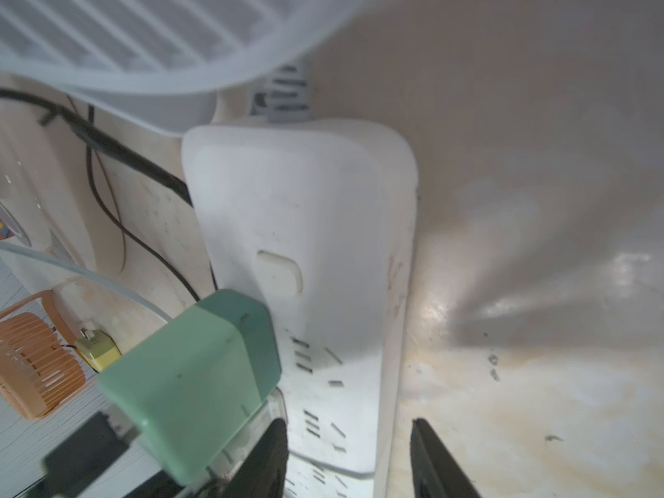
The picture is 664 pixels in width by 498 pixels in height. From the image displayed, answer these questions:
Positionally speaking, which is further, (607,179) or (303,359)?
(303,359)

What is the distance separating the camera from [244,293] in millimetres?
100

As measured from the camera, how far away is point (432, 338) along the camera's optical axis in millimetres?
104

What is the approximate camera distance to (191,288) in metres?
0.190

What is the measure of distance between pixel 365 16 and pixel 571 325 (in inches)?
3.76

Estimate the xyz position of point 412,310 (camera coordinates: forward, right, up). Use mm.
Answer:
(104, 31, -22)

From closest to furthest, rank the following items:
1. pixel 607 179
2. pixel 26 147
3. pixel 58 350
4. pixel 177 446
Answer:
pixel 607 179 → pixel 177 446 → pixel 26 147 → pixel 58 350

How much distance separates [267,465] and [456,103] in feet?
0.317

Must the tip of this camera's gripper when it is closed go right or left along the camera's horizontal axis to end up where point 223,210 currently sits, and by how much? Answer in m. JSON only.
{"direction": "left", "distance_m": 0.039}

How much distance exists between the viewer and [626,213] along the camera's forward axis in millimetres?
58

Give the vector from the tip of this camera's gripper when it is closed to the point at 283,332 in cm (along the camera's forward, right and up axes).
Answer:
(0.5, -2.4, 2.7)

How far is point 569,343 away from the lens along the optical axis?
77 mm

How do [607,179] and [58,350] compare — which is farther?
[58,350]

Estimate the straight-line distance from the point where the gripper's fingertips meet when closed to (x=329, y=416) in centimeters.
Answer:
1.8

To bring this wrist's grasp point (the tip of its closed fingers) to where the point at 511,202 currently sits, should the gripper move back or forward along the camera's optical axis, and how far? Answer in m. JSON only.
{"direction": "back", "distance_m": 0.023}

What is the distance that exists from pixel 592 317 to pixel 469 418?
65 millimetres

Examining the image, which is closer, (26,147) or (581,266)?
(581,266)

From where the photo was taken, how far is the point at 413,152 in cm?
7.8

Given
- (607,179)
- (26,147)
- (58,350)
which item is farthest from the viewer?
(58,350)

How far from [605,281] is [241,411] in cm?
11.4

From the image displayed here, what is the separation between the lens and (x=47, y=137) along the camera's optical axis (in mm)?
157

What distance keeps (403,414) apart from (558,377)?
0.073m

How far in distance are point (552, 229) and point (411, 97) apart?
0.048 meters

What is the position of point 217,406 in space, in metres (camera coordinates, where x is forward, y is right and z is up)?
(0.088, -0.035, -0.046)

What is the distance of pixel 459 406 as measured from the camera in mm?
111

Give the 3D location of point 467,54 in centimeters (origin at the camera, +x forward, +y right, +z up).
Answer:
(6.2, 3.1, 4.1)

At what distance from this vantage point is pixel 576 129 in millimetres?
58
